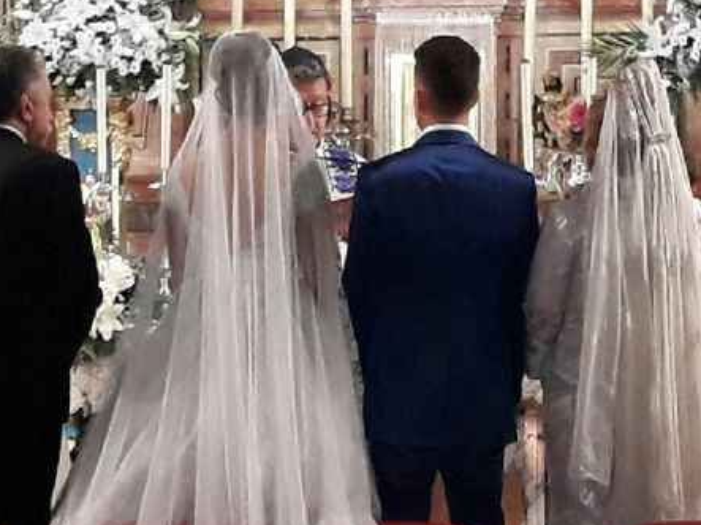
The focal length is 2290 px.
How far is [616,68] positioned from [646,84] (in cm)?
462

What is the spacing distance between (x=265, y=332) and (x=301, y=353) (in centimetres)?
11

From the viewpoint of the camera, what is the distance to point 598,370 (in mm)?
6091

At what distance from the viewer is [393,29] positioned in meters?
11.2

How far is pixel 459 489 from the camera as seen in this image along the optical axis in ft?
19.9

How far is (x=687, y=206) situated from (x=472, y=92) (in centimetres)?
72

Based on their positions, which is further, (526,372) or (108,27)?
(108,27)

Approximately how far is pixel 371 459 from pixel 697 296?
1.00m

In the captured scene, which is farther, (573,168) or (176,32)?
(176,32)

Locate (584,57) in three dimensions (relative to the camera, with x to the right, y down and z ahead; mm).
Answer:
(946, -828, 9315)

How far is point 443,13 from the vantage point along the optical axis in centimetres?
1116

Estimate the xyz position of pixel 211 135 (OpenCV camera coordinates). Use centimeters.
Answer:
(-35, -32, 574)

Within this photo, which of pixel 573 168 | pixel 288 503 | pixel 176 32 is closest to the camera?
pixel 288 503

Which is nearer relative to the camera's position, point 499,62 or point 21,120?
point 21,120

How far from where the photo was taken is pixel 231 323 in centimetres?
568

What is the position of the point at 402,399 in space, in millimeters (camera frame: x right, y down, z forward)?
(135, 354, 5913)

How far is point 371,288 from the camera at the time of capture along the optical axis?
5.94 m

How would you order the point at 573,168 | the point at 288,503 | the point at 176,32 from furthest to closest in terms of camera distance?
the point at 176,32 > the point at 573,168 > the point at 288,503

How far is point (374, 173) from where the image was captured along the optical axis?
594cm

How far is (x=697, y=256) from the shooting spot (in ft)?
20.5

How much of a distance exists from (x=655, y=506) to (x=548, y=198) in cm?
419

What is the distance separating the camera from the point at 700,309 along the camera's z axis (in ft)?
20.6

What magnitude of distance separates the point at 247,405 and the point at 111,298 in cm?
284
